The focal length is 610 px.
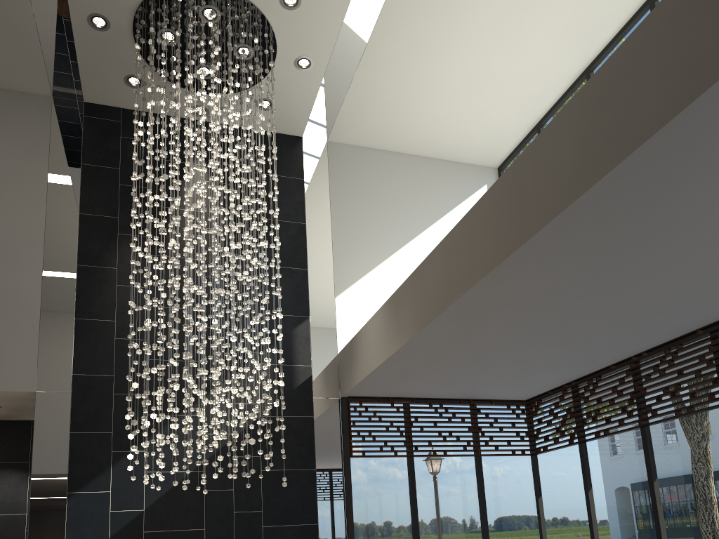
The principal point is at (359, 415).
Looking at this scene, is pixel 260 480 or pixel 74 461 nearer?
pixel 74 461

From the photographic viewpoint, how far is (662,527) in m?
5.27

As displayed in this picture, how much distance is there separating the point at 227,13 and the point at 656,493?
224 inches

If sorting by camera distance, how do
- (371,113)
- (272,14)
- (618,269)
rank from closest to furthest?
(618,269) < (272,14) < (371,113)

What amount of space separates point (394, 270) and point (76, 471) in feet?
13.2

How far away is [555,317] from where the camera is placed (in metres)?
4.42

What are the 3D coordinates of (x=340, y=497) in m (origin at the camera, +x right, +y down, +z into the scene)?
(-0.19, 0.86, 6.29)

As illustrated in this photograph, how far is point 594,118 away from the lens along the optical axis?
9.01 ft

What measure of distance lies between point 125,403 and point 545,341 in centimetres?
390

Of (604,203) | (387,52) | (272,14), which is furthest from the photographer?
(387,52)

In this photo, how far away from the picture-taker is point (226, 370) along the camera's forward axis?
6191 millimetres

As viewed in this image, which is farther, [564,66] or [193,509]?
[564,66]

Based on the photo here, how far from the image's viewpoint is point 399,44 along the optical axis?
5828 millimetres

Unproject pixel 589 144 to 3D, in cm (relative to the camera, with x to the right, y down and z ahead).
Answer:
(105, -124, 278)

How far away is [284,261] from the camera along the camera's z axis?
262 inches

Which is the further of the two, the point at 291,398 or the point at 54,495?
the point at 291,398

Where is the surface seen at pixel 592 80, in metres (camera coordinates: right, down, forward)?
(1.06, -1.53, 2.76)

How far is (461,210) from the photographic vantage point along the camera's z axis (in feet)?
24.8

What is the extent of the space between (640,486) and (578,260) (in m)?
2.87

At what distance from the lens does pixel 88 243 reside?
603 centimetres

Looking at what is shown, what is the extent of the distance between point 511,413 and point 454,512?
4.45 feet

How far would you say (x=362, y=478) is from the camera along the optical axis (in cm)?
640

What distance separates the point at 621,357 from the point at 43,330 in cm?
540
